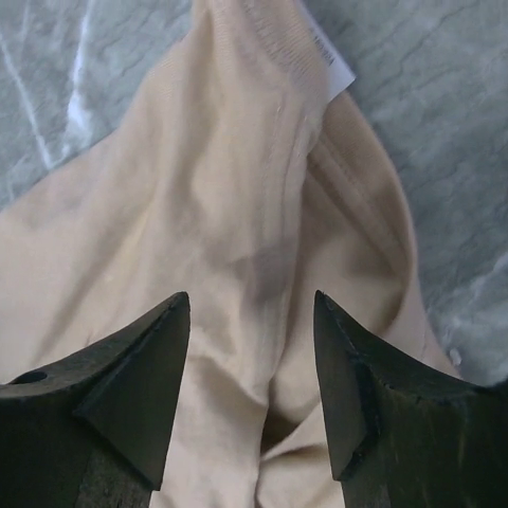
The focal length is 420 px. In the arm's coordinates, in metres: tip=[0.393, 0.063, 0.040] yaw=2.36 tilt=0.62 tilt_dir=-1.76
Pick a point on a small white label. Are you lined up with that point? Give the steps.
Small white label: at (342, 76)
Where the gripper would land if lowered vertically: (274, 277)
Offset right in the picture ≈ 0.023 m
Offset up in the picture ≈ 0.076 m
Picture right, in the arm's axes = (cos(yaw), sin(yaw)) = (cos(2.36), sin(2.36)) = (-0.710, 0.704)
Picture up, in the arm's axes = (-sin(yaw), cos(yaw)) = (-0.704, -0.710)
Move = offset right × picture right + offset up × picture up = 0.023 × (-0.710, 0.704) + 0.076 × (-0.704, -0.710) = (-0.070, -0.038) m
Goal = tip + move = (0.393, 0.063) + (-0.070, -0.038) = (0.323, 0.025) m
Length of the move = √((-0.070)² + (-0.038)²) = 0.080 m
Lined up (within 0.02 m)? 0.080 ≥ 0.02, so no
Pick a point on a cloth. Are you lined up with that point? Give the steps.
Cloth: at (238, 193)
Where the gripper would land if lowered vertically: (274, 277)
Offset right in the picture ≈ -0.014 m
Offset up in the picture ≈ 0.034 m
Picture right, in the arm's axes = (cos(yaw), sin(yaw)) = (cos(2.36), sin(2.36)) = (-0.710, 0.704)
Picture up, in the arm's axes = (-sin(yaw), cos(yaw)) = (-0.704, -0.710)
Move = offset right × picture right + offset up × picture up = -0.014 × (-0.710, 0.704) + 0.034 × (-0.704, -0.710) = (-0.014, -0.034) m
Goal = tip + move = (0.393, 0.063) + (-0.014, -0.034) = (0.379, 0.029) m
Length of the move = √((-0.014)² + (-0.034)²) = 0.037 m
Lined up (within 0.02 m)? 0.037 ≥ 0.02, so no
